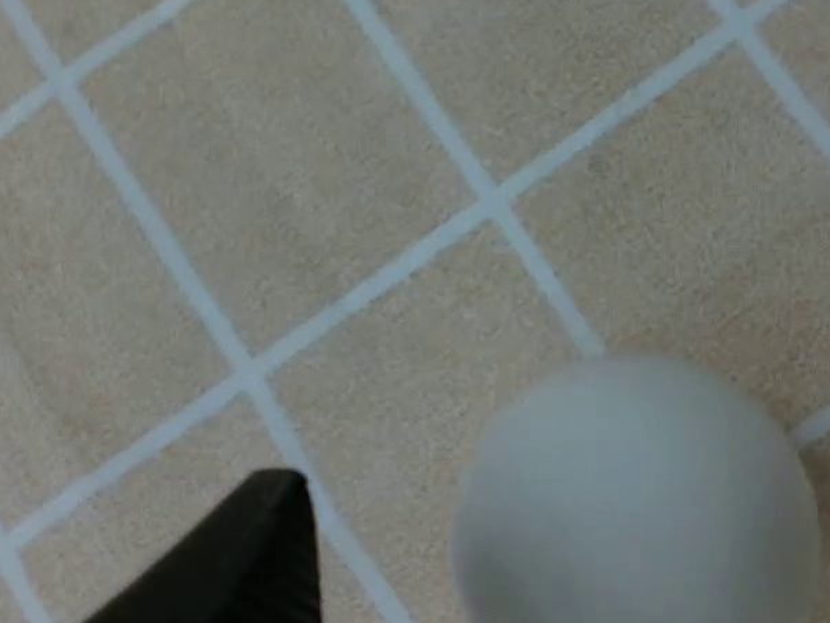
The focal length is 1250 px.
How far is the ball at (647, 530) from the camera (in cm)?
13.4
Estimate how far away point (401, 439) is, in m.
0.16
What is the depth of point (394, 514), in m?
0.16
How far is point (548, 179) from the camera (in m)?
0.16
